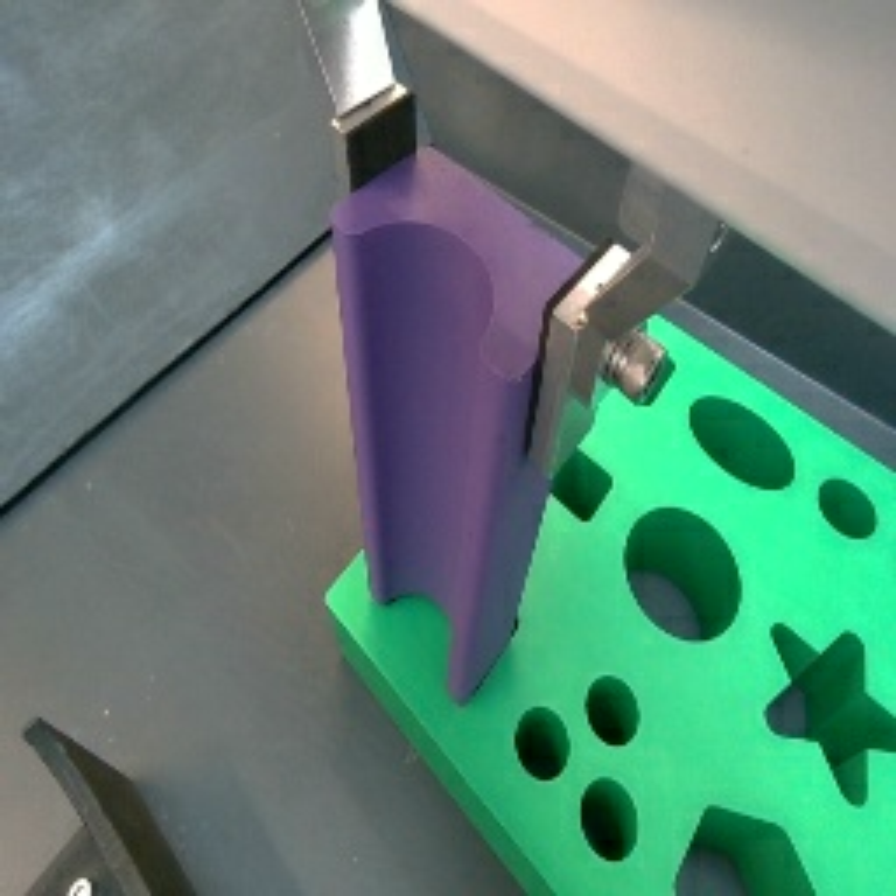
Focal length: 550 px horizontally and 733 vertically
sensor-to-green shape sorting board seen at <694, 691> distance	9 in
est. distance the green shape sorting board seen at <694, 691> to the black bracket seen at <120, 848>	9 in
